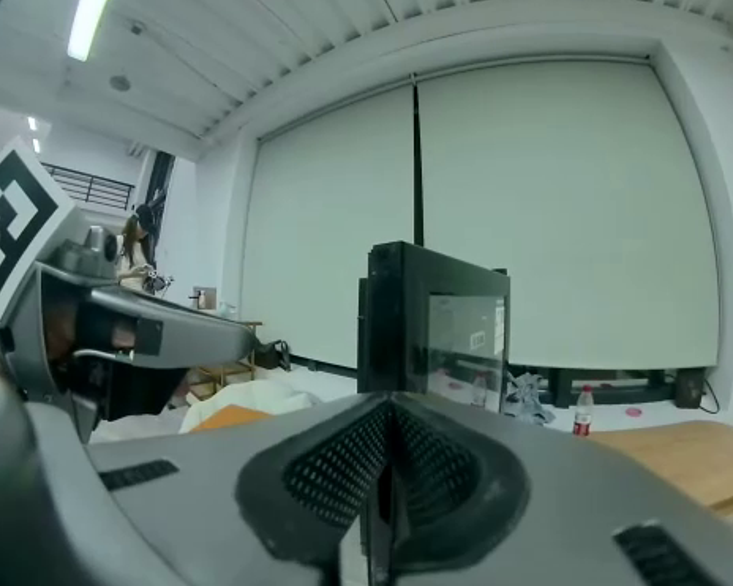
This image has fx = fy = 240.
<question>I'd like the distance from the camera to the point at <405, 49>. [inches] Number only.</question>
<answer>43.6</answer>
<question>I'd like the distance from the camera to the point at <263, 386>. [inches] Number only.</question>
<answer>57.9</answer>
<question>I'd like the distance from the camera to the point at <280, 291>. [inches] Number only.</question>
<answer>75.5</answer>
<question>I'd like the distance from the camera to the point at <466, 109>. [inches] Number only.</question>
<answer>44.9</answer>
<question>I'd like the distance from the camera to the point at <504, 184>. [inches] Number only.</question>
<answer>42.2</answer>
